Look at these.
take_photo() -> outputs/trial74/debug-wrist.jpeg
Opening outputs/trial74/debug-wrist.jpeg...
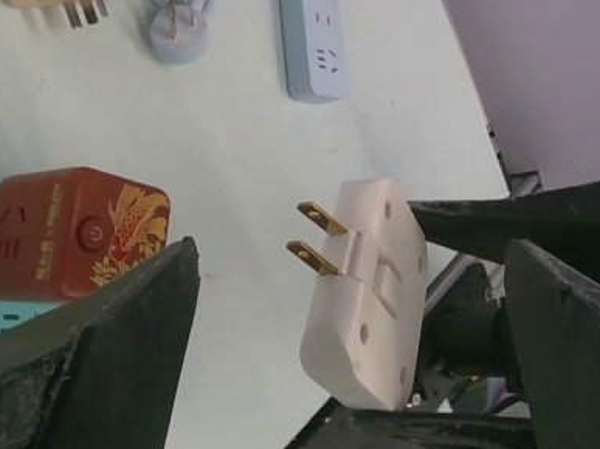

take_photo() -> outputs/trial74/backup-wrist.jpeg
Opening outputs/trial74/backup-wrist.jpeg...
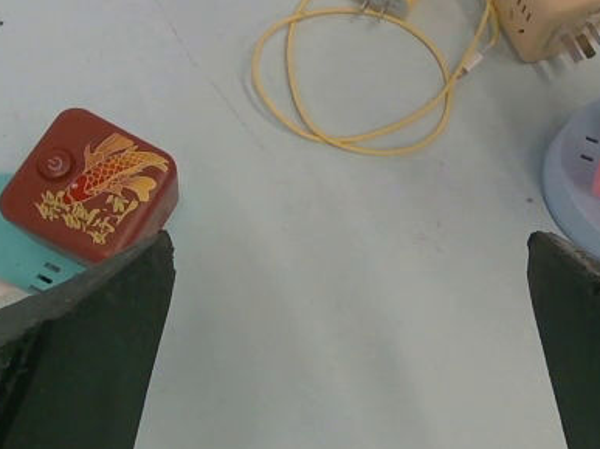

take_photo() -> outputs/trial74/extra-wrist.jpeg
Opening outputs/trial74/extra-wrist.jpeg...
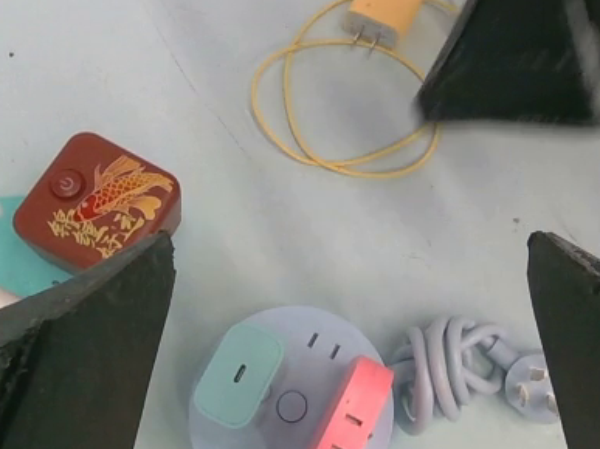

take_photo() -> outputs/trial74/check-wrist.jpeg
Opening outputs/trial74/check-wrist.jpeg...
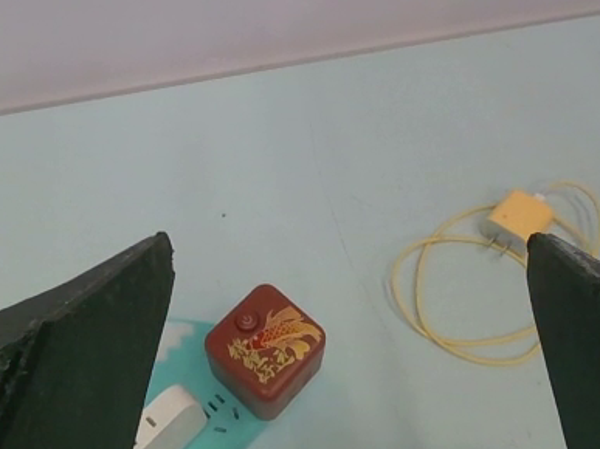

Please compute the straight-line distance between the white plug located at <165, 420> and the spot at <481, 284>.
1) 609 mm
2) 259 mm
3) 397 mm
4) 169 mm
2)
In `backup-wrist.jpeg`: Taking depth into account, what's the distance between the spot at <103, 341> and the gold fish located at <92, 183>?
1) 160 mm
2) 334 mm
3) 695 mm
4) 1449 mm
1)
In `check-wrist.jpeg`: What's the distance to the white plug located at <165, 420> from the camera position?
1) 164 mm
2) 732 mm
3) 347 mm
3)
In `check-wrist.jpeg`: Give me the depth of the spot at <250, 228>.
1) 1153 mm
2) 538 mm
2)
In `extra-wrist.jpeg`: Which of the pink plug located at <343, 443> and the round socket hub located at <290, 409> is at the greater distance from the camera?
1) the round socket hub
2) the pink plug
1)
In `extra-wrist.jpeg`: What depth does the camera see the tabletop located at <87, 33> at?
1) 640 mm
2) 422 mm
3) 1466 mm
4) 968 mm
2)
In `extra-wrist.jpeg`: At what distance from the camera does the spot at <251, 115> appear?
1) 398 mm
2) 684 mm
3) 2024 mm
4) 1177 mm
1)
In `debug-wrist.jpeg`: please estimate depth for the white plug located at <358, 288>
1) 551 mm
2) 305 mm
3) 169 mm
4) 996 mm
3)
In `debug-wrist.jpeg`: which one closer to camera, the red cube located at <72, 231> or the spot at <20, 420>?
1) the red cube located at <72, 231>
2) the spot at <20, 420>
2)
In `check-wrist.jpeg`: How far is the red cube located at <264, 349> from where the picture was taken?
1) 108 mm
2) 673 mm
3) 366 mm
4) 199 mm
3)
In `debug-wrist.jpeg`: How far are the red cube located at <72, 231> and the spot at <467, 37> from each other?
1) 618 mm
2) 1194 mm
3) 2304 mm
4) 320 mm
1)
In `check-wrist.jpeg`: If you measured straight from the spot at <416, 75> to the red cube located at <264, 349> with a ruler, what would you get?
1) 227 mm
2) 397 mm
2)
